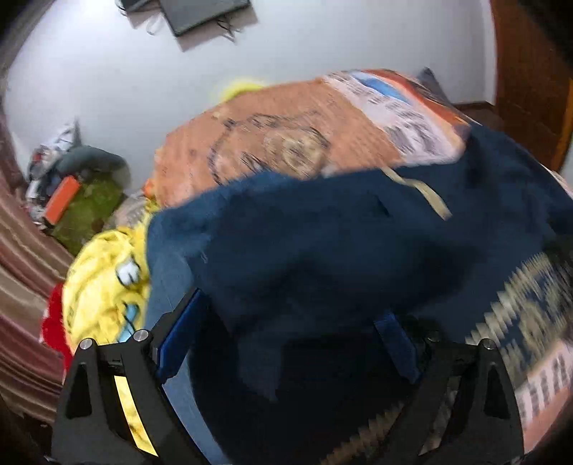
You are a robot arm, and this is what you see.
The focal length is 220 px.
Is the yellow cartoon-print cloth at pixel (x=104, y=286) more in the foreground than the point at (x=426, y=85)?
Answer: yep
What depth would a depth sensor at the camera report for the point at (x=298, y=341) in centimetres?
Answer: 10.4
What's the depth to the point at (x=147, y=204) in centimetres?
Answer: 37.1
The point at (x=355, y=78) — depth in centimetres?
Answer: 42.4
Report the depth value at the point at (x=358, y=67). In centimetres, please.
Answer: 96.3
